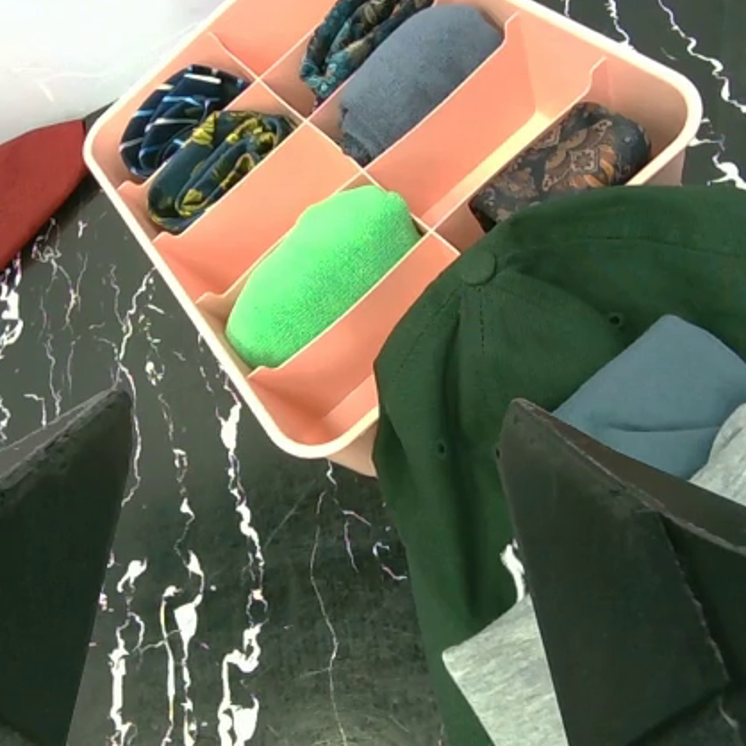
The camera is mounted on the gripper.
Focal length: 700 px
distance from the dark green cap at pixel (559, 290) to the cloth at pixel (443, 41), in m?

About 0.177 m apart.

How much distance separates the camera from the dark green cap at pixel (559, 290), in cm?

The camera is 26.2 cm from the dark green cap at pixel (559, 290).

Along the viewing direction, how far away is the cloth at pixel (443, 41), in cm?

Depth: 37.0 cm.

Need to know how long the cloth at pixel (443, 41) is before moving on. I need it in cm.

I make the cloth at pixel (443, 41) about 10.1 cm.

